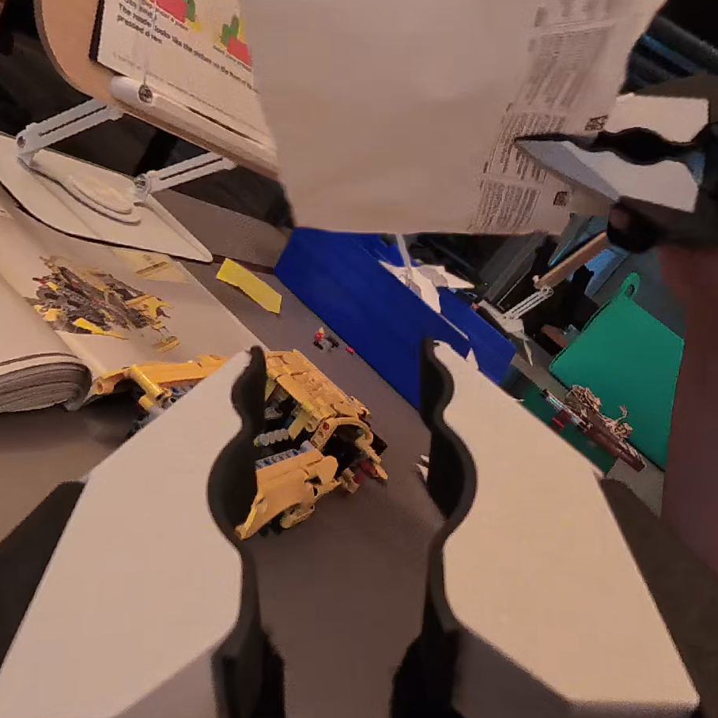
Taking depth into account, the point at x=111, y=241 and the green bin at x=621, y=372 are 51.5 inches apart.
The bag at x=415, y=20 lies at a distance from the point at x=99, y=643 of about 12.3 inches.
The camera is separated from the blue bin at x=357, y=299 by 30.2 inches.
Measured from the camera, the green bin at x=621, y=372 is 61.4 inches away.
